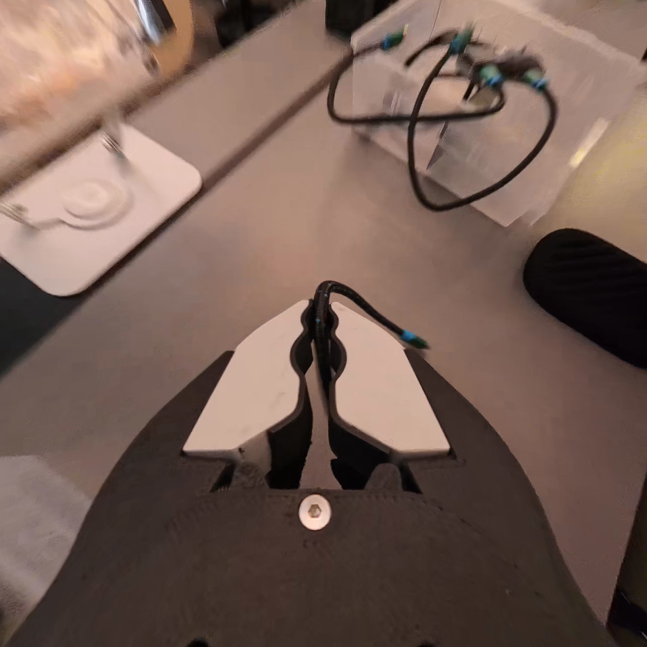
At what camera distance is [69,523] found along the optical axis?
0.23m

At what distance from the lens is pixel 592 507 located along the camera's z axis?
260 millimetres

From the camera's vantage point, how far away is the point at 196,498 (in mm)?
55

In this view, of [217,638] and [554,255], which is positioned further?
[554,255]

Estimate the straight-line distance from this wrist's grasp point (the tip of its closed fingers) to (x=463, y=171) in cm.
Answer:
32.6

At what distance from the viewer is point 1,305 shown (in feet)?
0.96

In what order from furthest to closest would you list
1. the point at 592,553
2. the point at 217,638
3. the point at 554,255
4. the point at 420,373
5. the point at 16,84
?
the point at 554,255 > the point at 592,553 > the point at 16,84 > the point at 420,373 > the point at 217,638

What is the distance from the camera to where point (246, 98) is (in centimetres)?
41.6

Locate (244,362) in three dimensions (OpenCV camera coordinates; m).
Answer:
(-0.026, 0.013, 0.090)

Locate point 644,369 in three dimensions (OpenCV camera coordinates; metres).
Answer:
(0.363, 0.052, 0.308)

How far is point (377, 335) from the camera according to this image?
4.03 inches

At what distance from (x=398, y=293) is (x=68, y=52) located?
1.122ft

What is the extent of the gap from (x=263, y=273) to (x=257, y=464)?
10.94 inches

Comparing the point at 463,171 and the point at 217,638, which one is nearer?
the point at 217,638

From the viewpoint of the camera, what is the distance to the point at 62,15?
18.8cm

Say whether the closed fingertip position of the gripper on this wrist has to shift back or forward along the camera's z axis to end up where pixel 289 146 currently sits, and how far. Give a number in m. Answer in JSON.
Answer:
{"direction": "forward", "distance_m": 0.246}

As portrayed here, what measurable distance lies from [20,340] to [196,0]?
2486 mm

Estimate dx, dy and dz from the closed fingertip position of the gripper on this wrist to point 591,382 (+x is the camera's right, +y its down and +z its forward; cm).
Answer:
(29.6, 7.5, 15.6)

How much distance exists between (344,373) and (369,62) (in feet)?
1.29

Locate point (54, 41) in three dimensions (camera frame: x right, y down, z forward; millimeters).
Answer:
(-188, -197, 190)

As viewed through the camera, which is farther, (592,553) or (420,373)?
(592,553)

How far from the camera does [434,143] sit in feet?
1.11

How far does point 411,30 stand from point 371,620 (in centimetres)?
57.2

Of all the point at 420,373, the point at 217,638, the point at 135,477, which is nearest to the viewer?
the point at 217,638

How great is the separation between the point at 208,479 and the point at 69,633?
0.99 inches

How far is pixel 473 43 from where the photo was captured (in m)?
0.32

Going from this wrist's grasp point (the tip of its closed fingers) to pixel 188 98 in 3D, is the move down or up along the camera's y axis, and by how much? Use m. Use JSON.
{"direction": "up", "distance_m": 0.331}
